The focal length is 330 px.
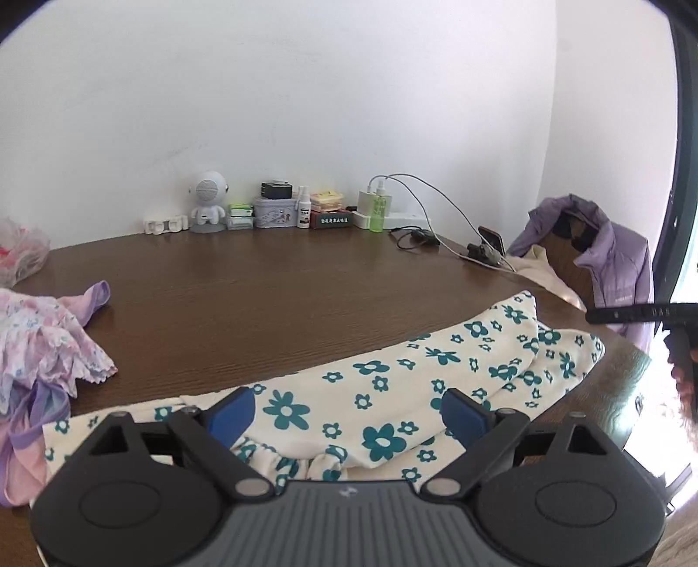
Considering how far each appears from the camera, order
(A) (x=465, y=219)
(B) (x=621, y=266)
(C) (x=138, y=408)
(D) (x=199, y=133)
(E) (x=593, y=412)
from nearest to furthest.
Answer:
(C) (x=138, y=408) → (E) (x=593, y=412) → (D) (x=199, y=133) → (B) (x=621, y=266) → (A) (x=465, y=219)

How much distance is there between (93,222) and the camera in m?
0.537

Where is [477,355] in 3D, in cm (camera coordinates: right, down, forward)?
(12.4, 3.8, 29.4)

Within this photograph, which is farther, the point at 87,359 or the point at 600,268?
the point at 600,268

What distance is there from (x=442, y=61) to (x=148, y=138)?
0.831 meters

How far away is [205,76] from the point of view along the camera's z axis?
1.675ft

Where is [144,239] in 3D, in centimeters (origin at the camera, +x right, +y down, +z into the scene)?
(-42.6, -16.1, 56.6)

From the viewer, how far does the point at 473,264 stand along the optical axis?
24.62 inches

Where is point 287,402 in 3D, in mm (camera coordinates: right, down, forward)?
(-42, 59, 216)

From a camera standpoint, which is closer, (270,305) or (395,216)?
(270,305)

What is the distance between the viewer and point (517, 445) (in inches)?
3.13

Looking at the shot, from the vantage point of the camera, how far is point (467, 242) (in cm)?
111.5

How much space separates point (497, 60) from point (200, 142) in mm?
1010

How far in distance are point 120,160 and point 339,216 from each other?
53.2 centimetres

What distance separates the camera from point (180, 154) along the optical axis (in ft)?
1.898

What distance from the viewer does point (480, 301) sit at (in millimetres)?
468

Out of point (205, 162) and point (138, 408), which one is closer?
point (138, 408)

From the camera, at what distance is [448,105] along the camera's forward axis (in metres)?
0.806

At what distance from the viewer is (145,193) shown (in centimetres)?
58.0

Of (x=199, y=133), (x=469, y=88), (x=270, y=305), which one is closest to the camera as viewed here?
(x=270, y=305)

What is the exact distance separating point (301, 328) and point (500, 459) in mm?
291

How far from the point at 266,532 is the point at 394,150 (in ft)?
3.051

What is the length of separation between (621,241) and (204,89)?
3.764ft
